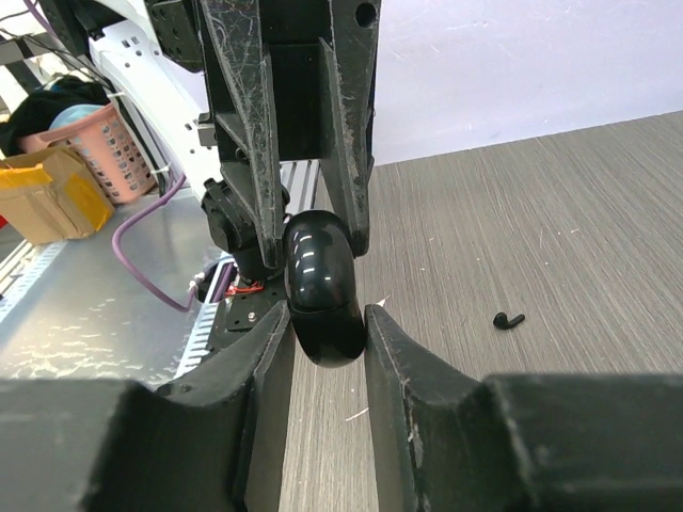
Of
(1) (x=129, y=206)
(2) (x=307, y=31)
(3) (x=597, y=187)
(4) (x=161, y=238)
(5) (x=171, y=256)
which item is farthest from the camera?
(1) (x=129, y=206)

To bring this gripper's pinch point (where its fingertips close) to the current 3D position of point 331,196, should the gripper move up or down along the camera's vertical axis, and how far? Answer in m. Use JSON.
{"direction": "up", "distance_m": 0.044}

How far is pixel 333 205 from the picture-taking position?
0.16m

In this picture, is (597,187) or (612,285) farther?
(597,187)

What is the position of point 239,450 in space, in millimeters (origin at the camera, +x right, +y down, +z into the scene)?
(-15, 29, 64)

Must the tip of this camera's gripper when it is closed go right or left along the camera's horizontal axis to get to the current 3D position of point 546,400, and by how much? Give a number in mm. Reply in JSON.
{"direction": "right", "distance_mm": 19}

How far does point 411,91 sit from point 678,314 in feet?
1.58

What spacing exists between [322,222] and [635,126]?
0.70 metres

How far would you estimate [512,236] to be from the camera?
19.95 inches

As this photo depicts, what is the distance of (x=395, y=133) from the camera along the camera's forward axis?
0.73m

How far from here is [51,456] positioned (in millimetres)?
31

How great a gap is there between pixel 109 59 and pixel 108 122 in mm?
354

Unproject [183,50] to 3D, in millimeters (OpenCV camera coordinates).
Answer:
(-100, -138, 273)

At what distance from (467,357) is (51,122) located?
83.6cm

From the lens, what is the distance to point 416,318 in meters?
0.45

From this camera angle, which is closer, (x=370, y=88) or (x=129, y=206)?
(x=370, y=88)

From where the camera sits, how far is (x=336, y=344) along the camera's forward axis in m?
0.12

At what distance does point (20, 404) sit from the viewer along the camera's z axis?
1.30 inches

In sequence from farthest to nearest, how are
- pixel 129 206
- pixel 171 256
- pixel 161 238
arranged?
pixel 129 206 > pixel 161 238 > pixel 171 256

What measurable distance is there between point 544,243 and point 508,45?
339 millimetres

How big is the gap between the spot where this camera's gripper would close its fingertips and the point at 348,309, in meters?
0.03

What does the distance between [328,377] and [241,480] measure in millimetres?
359

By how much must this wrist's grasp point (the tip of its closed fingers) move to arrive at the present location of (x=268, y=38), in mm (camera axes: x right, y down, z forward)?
(-24, -103, 11)

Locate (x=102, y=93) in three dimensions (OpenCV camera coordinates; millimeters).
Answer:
(-440, -317, 784)

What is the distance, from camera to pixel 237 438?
6.3 centimetres

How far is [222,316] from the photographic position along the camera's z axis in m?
0.51

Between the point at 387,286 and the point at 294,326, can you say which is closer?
the point at 294,326
